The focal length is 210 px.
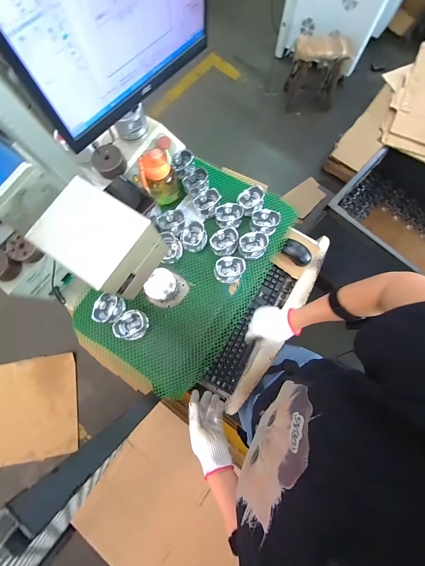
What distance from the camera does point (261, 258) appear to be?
0.647m

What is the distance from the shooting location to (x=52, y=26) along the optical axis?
314 millimetres

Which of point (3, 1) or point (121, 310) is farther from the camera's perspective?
point (121, 310)

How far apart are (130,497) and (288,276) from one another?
103.1 centimetres

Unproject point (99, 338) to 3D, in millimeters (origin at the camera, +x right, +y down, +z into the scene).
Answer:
(-329, 160, 619)

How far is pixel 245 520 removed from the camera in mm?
222

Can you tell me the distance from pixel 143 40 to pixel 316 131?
5.683ft

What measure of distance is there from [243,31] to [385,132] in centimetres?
150.7

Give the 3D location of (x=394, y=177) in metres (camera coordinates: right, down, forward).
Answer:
(1.018, -0.591, 1.196)

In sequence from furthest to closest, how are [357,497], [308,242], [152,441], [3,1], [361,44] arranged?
[361,44] > [152,441] > [308,242] > [3,1] > [357,497]

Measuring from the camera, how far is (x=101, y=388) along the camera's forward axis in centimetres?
129.8

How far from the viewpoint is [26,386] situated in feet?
4.170

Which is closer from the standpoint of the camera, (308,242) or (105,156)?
(105,156)

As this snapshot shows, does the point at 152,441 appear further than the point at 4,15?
Yes

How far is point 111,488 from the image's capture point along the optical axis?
2.704ft

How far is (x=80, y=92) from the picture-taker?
392mm

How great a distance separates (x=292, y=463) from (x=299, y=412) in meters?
0.047

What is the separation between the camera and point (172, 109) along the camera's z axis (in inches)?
69.26

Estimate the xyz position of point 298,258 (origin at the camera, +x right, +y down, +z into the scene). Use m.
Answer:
(0.276, -0.080, 0.689)

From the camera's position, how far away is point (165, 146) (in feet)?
2.187

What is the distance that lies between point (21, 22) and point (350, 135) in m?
1.662

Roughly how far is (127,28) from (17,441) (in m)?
1.840

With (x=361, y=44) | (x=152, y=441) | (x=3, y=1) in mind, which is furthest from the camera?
(x=361, y=44)
